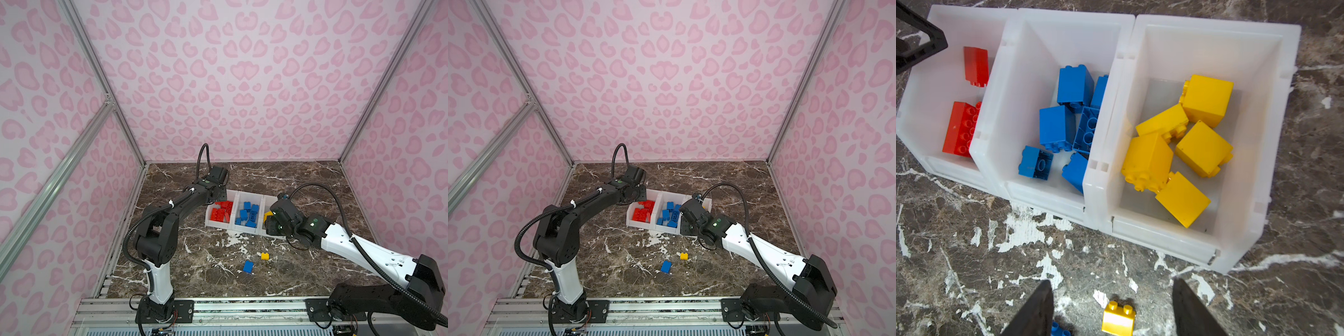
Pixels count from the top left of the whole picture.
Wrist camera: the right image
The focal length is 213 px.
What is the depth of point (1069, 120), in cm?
24.3
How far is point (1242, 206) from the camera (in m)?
0.156
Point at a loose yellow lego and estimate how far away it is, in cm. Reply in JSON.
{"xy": [1118, 320], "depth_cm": 21.4}
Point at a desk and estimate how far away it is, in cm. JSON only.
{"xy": [908, 276], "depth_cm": 30.2}
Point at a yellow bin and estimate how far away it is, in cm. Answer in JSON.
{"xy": [1216, 22], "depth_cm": 16.2}
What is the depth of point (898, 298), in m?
0.301
